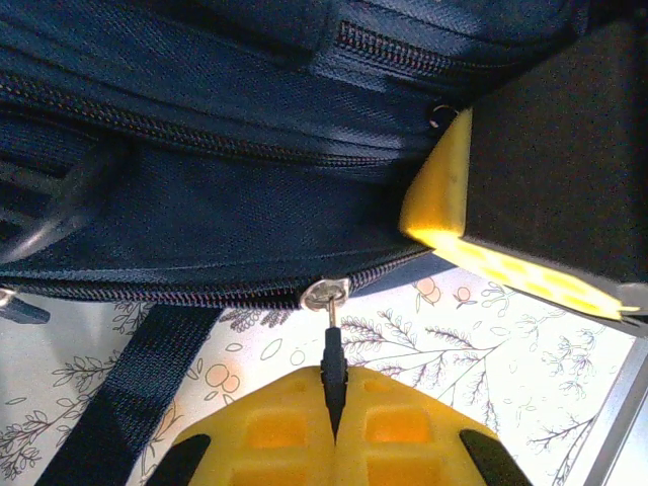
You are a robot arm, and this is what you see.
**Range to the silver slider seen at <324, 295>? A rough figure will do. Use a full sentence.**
The camera sees the silver slider seen at <324, 295> at a depth of 11 cm.

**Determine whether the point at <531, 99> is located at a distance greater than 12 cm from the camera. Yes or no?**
No

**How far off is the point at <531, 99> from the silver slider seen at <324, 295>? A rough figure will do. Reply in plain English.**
Straight-line distance, the silver slider seen at <324, 295> to the point at <531, 99>: 7 cm.

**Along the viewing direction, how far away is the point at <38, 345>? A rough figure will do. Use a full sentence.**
Relative to the camera, the point at <38, 345> sits at a depth of 14 cm.

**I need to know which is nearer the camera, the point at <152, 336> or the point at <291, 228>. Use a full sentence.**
Out of the point at <152, 336> and the point at <291, 228>, closest to the camera is the point at <291, 228>.

